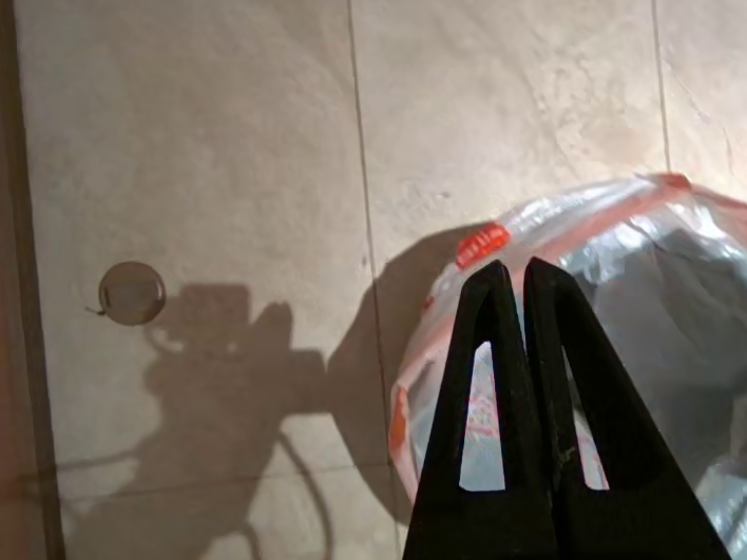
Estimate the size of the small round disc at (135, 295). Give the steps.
True size ≈ 5.8 cm
Edges: (100, 279), (162, 308)
Size in pixels = √((162 − 100)² + (308 − 279)²) = 68 px
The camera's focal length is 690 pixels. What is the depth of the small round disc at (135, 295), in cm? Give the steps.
Distance from the camera = focal length × true size ÷ size in pixels = 690 × 5.8 ÷ 68 = 58.9 cm
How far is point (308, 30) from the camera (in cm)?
60.0
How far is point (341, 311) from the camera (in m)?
0.629
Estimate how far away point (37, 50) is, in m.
0.575
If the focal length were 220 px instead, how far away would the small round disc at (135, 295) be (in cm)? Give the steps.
Distance from the camera = focal length × true size ÷ size in pixels = 220 × 5.8 ÷ 68 = 18.8 cm
